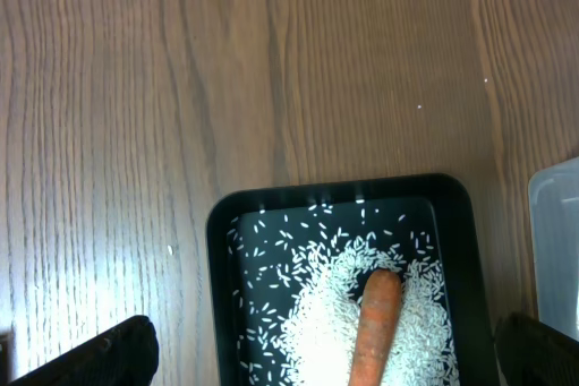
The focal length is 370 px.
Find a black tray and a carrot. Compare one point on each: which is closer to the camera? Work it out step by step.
Black tray: at (431, 196), depth ≈ 29.8 cm
Carrot: at (383, 288), depth ≈ 26.5 cm
Depths: 26.5 < 29.8
Answer: carrot
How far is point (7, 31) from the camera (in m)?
0.267
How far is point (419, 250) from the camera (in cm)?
29.8
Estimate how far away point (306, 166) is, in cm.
29.3
